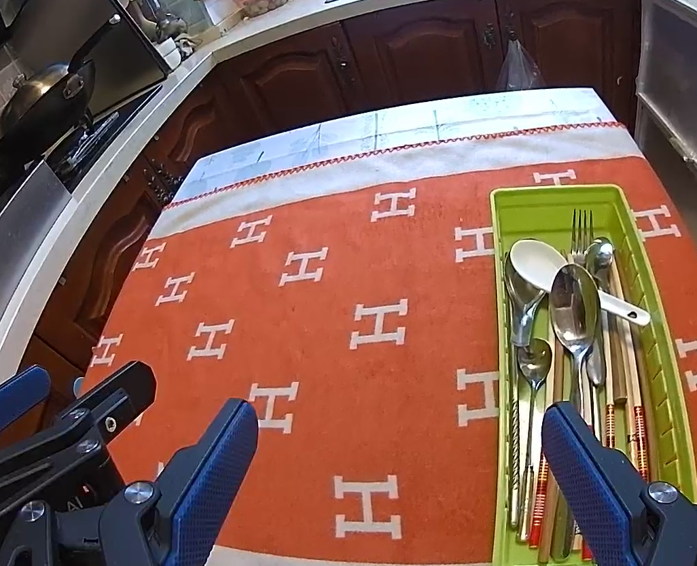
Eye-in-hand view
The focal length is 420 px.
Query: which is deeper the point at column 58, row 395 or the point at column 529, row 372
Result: It's the point at column 58, row 395.
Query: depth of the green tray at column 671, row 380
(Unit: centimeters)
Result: I'd estimate 19.7 cm.
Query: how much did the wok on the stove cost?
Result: i can't tell its price from a photo.
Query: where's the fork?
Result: the fork is in the green tray with the other utensils.
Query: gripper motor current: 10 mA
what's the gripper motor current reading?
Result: 10 mA
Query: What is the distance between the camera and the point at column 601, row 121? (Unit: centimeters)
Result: Depth: 44.6 cm.
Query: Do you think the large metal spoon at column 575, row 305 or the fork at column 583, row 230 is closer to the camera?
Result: The large metal spoon.
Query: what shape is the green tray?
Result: a long rectangle
